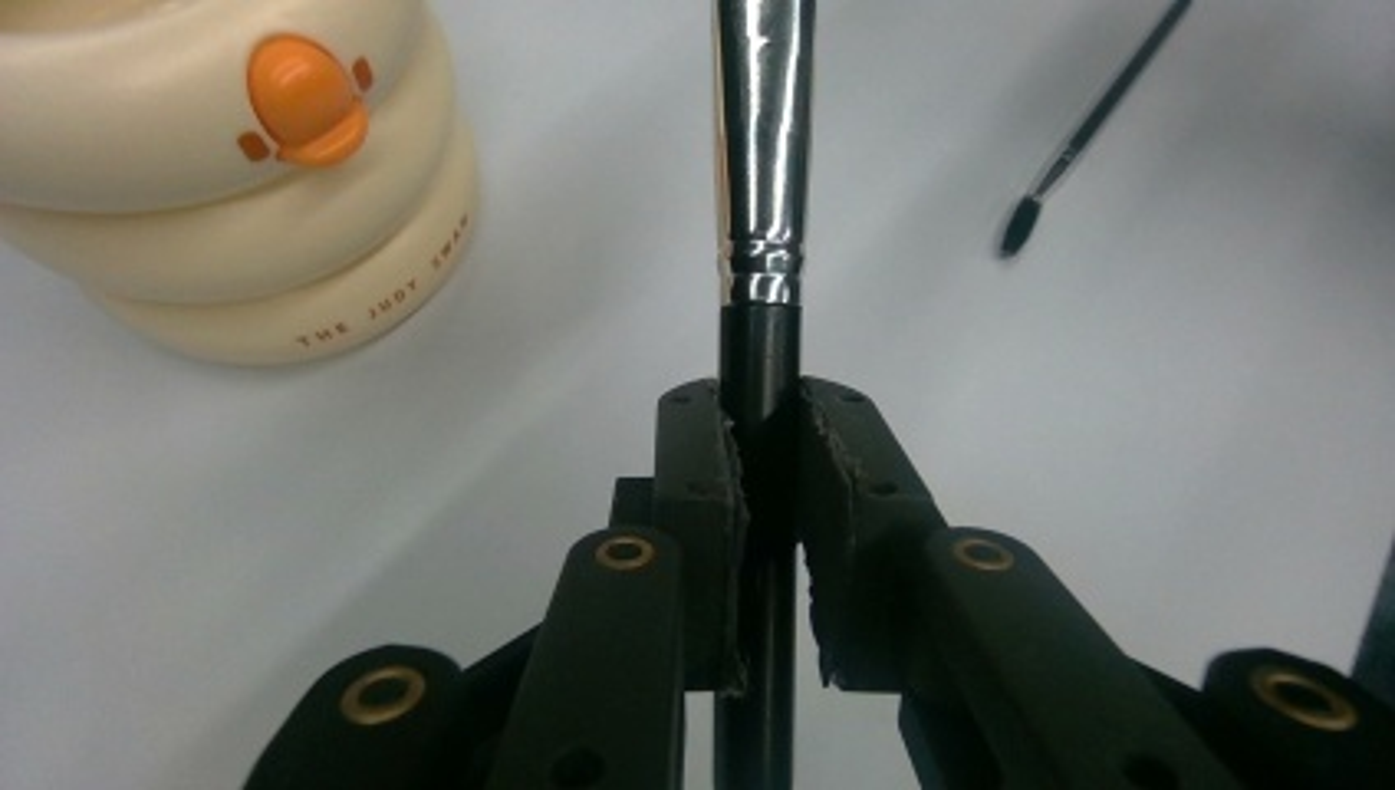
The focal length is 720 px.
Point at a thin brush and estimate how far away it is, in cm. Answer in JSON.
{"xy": [1028, 205], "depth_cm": 23.8}
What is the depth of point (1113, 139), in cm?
26.2
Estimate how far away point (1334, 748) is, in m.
0.050
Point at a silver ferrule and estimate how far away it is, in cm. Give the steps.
Position in the image: (758, 195)
Opposite edges: (718, 151), (807, 151)
Apparent size = 807 − 718 = 89 px
True size ≈ 1.1 cm
Distance = focal length × true size / apparent size = 720 × 1.1 / 89 = 8.9 cm
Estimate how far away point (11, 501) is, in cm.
17.2
